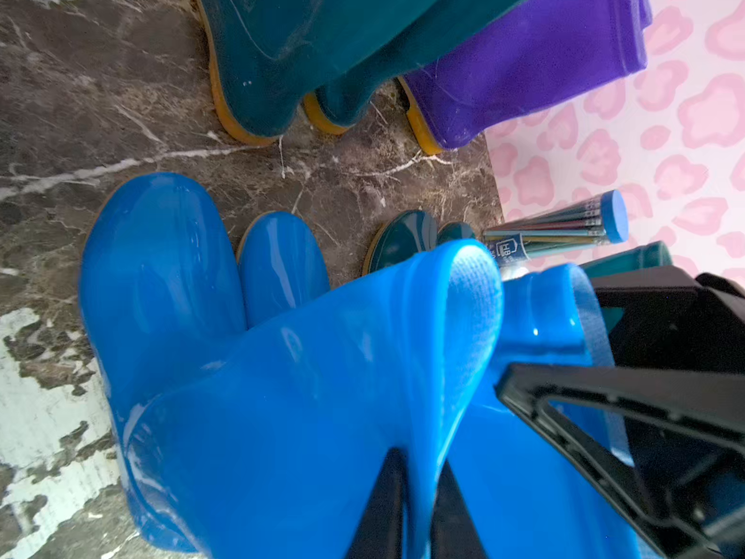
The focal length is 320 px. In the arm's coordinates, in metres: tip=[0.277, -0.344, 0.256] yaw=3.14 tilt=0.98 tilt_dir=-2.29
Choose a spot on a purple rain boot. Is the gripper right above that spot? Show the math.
Purple rain boot: pixel (564, 44)
Going straight down, the gripper lands at: (207, 394)
Gap right in the image ~ 0.230 m
Gap up in the image ~ 0.320 m
Image right, in the arm's axes = (cos(yaw), sin(yaw)) = (cos(3.14), sin(3.14)) = (-1.000, 0.002)
Image up, in the arm's axes = (-sin(yaw), cos(yaw)) = (-0.002, -1.000)
Move = gap right * image right + gap up * image up = 0.230 * (-1.000, 0.002) + 0.320 * (-0.002, -1.000) = (-0.231, -0.320) m
Goal = tip + move = (0.277, -0.344) + (-0.231, -0.320) = (0.046, -0.664) m
Length of the move = sqrt((-0.231)**2 + (-0.320)**2) = 0.395 m
Lined up (within 0.02 m)? 0.395 >= 0.02, so no
